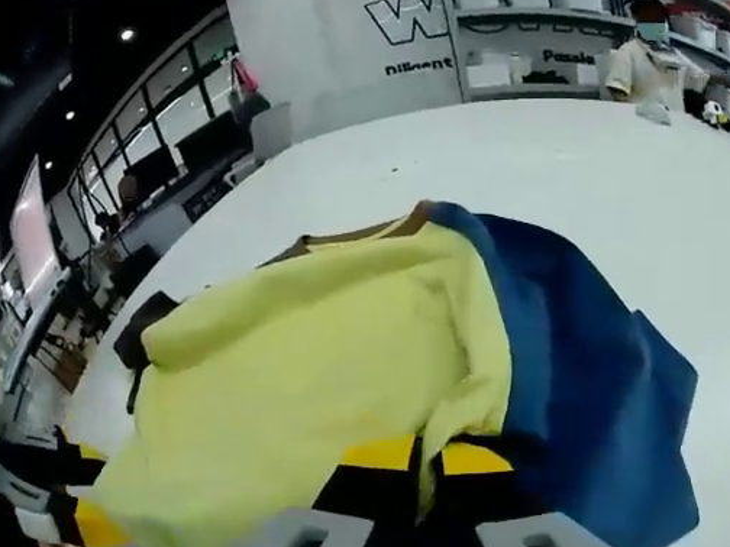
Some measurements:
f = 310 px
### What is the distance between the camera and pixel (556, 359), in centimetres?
Around 10.6 cm

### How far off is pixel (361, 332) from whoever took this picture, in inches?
Around 6.9 in

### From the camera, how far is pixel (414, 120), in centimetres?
Around 71.7 cm

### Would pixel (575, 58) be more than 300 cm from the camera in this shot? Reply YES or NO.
NO

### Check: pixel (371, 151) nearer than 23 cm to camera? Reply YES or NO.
NO

